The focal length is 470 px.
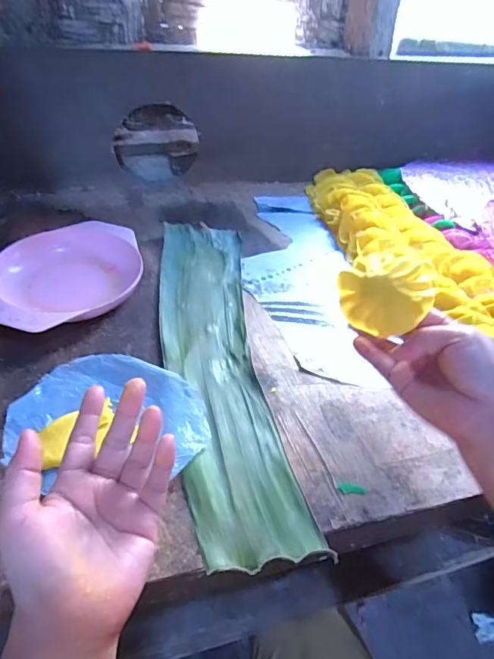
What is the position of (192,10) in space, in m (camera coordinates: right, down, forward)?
(-0.084, -0.491, 0.721)

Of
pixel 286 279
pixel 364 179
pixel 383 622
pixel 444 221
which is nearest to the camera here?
pixel 286 279

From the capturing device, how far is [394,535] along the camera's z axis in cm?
62.6

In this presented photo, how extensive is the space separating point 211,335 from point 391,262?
19.2cm

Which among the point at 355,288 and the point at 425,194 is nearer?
the point at 355,288

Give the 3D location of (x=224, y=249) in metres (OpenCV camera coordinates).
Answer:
(-0.028, -0.099, 0.579)

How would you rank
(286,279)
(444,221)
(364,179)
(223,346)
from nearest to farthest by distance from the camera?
(223,346), (286,279), (444,221), (364,179)

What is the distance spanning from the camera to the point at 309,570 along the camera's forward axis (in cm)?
58.2

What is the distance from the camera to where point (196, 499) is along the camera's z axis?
1.092 feet

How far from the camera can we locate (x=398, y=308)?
0.345 metres

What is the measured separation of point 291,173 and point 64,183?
0.348m

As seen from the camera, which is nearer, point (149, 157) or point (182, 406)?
point (182, 406)

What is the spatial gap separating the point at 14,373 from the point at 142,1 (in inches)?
23.74

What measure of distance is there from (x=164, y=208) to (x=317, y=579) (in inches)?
20.44

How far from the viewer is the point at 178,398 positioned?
0.396 metres

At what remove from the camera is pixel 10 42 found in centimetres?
56.6

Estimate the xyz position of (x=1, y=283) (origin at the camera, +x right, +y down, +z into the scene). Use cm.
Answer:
(-24.1, -4.5, 46.0)

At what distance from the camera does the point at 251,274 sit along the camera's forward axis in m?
0.548

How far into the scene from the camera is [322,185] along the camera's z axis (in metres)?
0.694

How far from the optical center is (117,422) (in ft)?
1.018

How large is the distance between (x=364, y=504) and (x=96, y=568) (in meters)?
0.190

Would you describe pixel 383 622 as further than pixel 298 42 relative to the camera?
Yes

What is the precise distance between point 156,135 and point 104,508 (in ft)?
2.066
